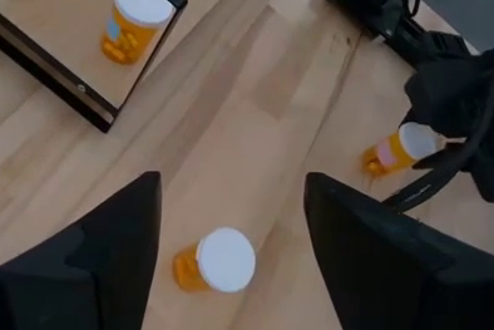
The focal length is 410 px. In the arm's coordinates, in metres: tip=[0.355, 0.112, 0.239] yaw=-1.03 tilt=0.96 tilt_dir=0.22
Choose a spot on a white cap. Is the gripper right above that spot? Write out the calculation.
White cap: pixel (226, 252)
Where the gripper would land: (79, 303)
Error right in the image ≈ 0.090 m
Error up in the image ≈ 0.031 m
Image right, in the arm's axes = (cos(yaw), sin(yaw)) = (cos(-1.03), sin(-1.03)) = (0.515, -0.857)
Image up, in the arm's axes = (-sin(yaw), cos(yaw)) = (0.857, 0.515)
Move = error right · image right + error up · image up = 0.090 · (0.515, -0.857) + 0.031 · (0.857, 0.515) = (0.073, -0.061) m
Goal = tip + move = (0.355, 0.112) + (0.073, -0.061) = (0.428, 0.051) m
Distance to move = √(0.073² + (-0.061)²) = 0.095 m
Lined up (within 0.02 m)? 0.095 ≥ 0.02, so no
